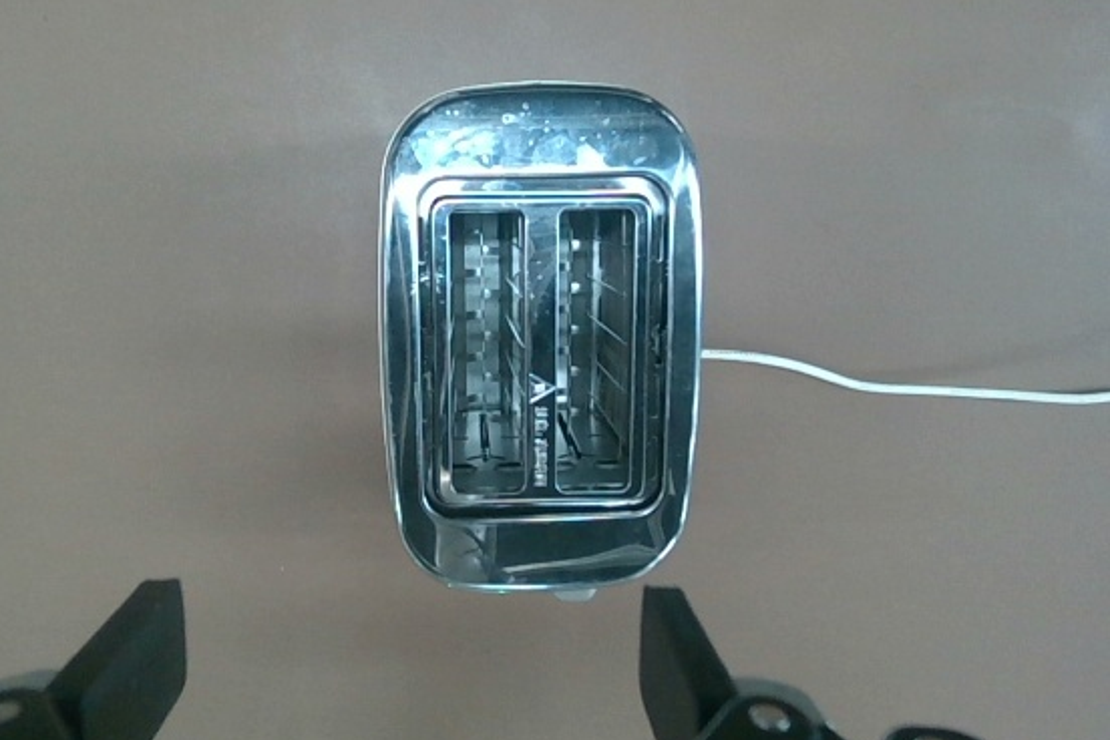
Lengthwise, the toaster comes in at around 25.0 cm.
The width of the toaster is 15.7 cm.
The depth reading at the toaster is 37.6 cm.
